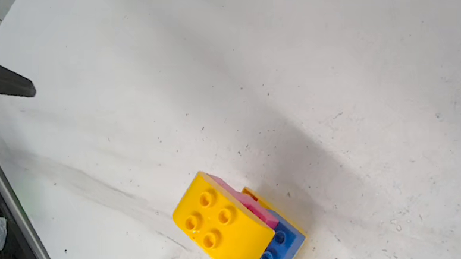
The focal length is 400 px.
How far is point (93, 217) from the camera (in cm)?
41.5
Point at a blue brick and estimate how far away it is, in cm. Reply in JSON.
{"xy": [288, 240], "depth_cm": 28.3}
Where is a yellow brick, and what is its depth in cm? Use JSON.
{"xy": [213, 218], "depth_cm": 23.9}
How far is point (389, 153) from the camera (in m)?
0.294
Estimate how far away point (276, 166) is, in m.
0.333
